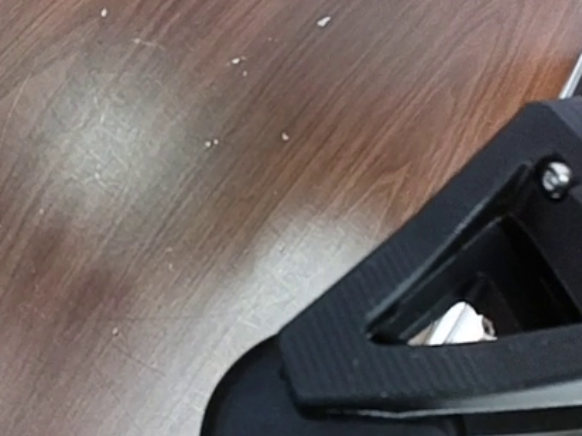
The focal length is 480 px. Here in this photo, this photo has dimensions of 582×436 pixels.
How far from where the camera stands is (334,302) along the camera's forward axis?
0.081 meters

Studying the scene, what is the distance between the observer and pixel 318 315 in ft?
0.261

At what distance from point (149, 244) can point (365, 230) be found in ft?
0.408

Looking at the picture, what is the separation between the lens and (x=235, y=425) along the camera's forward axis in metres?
0.071

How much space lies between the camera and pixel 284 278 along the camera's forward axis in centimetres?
25.9

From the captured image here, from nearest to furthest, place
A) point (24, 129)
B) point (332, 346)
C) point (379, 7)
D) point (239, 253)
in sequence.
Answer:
point (332, 346), point (24, 129), point (239, 253), point (379, 7)

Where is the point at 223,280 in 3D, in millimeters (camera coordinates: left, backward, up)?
(35, -245, -32)

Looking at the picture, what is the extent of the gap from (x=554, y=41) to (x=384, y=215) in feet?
0.793

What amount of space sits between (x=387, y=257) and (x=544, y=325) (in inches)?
2.03

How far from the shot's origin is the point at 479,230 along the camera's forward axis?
94mm

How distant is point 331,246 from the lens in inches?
10.62

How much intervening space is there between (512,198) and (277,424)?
0.065 m

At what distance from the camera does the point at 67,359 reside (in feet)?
0.698

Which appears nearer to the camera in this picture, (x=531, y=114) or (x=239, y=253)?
(x=531, y=114)

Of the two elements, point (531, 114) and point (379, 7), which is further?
point (379, 7)

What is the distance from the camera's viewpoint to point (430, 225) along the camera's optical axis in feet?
0.282

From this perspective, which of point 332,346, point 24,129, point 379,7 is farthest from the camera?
point 379,7

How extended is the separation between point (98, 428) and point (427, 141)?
0.847 ft

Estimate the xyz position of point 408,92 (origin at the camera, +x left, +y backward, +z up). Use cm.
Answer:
(-7.4, -29.2, 8.2)

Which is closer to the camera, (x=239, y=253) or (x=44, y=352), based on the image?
(x=44, y=352)

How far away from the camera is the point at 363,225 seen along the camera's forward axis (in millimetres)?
278

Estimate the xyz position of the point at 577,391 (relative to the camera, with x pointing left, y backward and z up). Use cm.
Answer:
(-4.7, -6.5, -2.8)

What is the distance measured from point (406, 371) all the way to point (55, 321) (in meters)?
0.196
